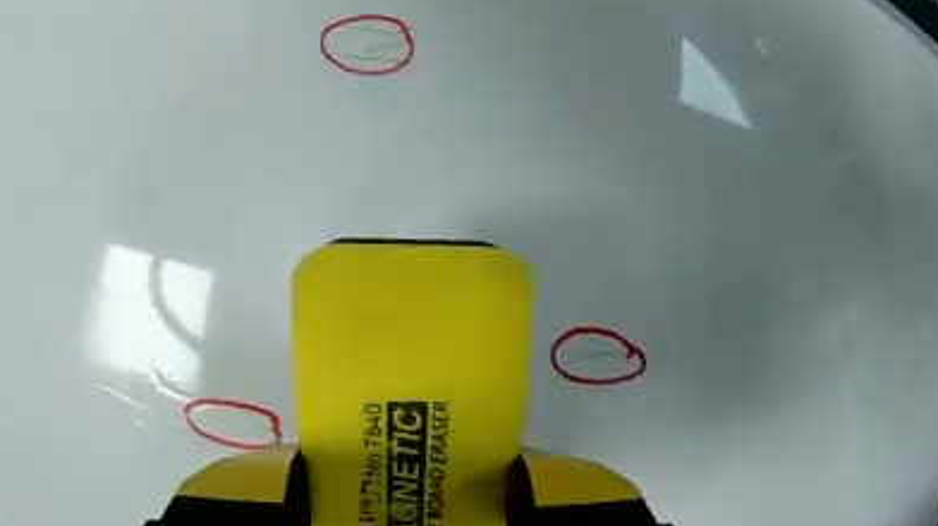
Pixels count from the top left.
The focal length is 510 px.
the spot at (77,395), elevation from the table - 0 in.
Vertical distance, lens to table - 7 in.
